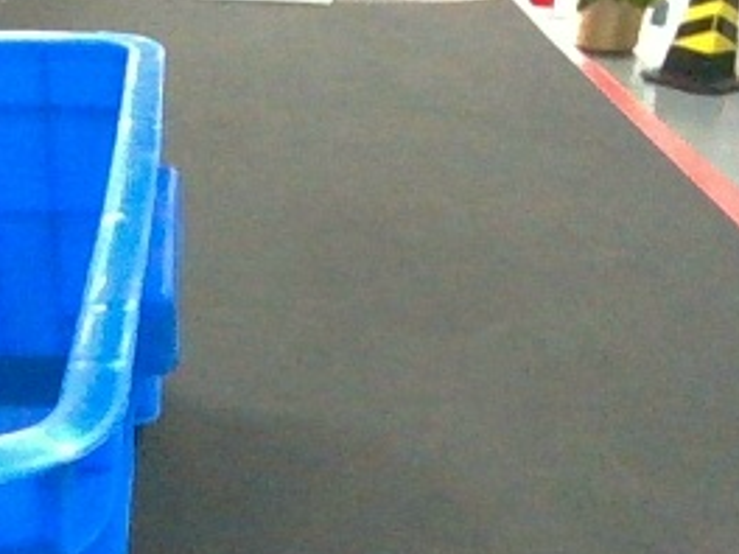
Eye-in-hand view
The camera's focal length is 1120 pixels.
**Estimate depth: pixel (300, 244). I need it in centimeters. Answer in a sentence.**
Measured from the camera, pixel (300, 244) is 75.1 centimeters away.

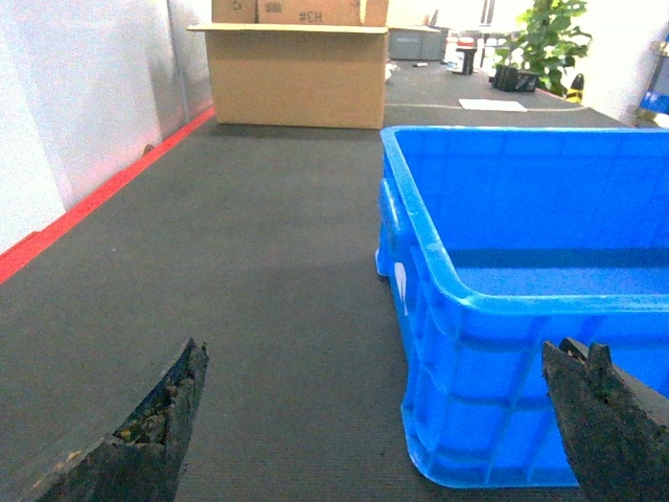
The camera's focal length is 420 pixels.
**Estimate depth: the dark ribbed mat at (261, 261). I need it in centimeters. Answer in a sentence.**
Measured from the camera, the dark ribbed mat at (261, 261) is 54.4 centimeters away.

